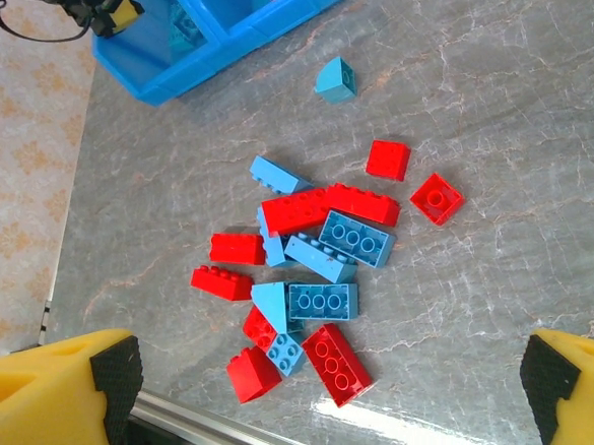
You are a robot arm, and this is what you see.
What forward distance along the gripper's axis separates the fingertips from the legos?
~0.271 m.
Lining up with the lone light blue brick — what's the left/right and up/down move for the gripper?
Right 0.006 m, up 0.007 m.
In the direction the gripper is pointing, how far off is the lone light blue brick?
~0.334 m.
